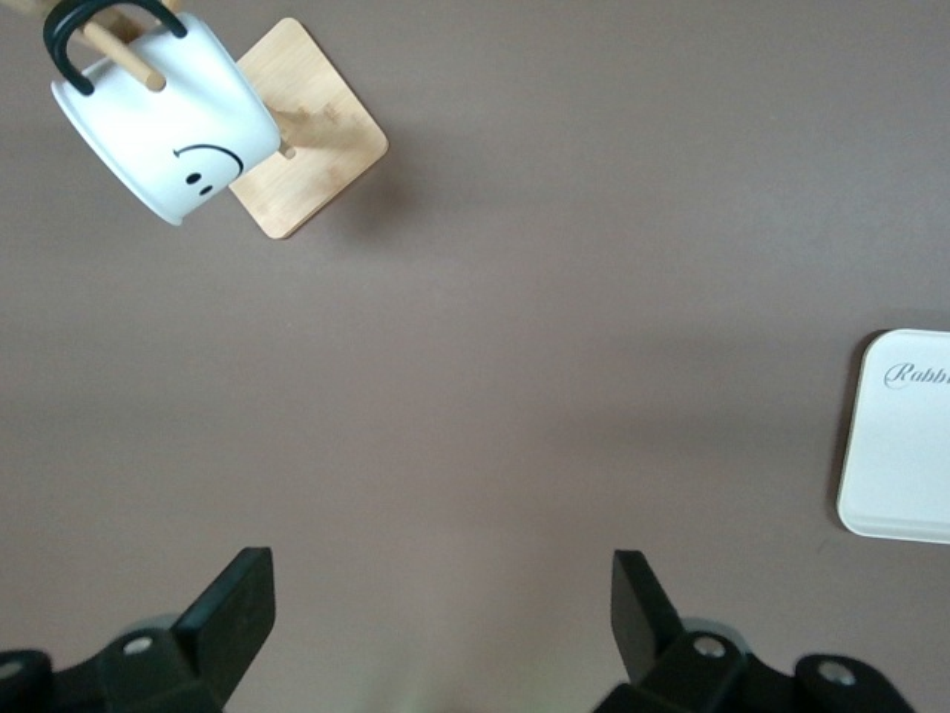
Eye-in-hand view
how far ahead of the gripper tips is the cup at pixel x=180, y=141 along its axis
Answer in cm. No need to be exact. Don't use digits.

Sixteen centimetres

I need the approach-axis distance from the fingertips to the black handle at pixel x=57, y=30. Answer in cm. No need to be exact. Don't use digits.

Thirteen centimetres

I'm trying to aim at the black handle at pixel x=57, y=30 — tell me the sideways and up/down shift. Answer in cm. No need to be exact. Don't use digits.

Left nineteen centimetres, up twenty-one centimetres

Looking at this frame, should the TCP go left to align with the cup at pixel x=180, y=141? (yes/no)

Yes

